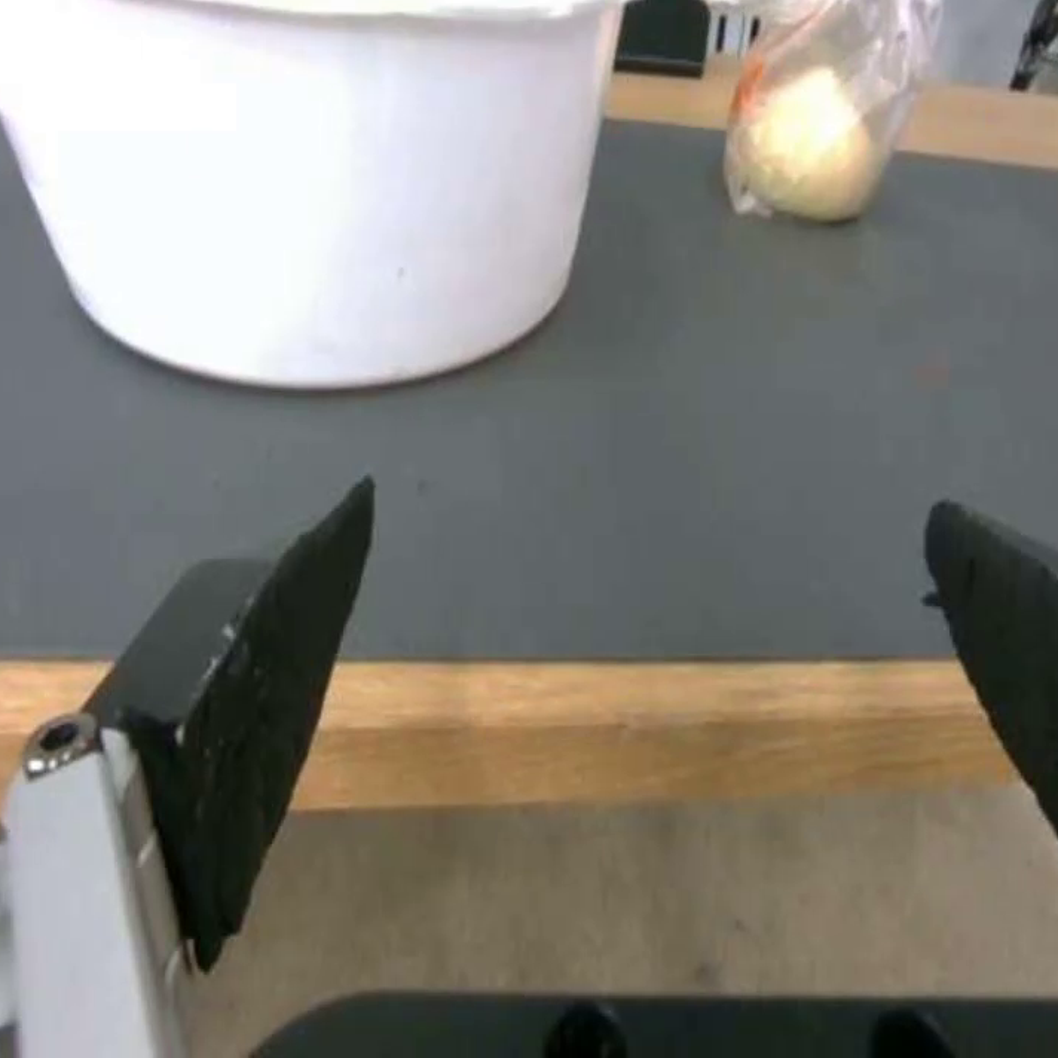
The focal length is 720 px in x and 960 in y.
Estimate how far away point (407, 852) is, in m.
0.978
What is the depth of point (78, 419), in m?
0.202
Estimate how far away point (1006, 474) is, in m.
0.239
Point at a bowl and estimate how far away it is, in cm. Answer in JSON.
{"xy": [312, 182], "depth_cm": 18.4}
